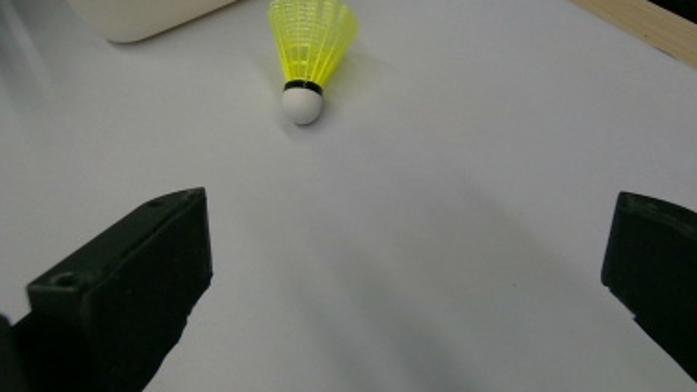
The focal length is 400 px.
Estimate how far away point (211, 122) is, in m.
0.28
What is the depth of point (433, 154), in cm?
26.4
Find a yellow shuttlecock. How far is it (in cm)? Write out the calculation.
Position in the image: (313, 19)
Endpoints: (279, 60), (347, 49)
Size in pixels = √((347 − 279)² + (60 − 49)²) = 69 px
Real size ≈ 4.8 cm
Distance = focal length × real size / size in pixels = 400 × 4.8 / 69 = 27.8 cm
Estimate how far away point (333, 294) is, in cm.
21.4
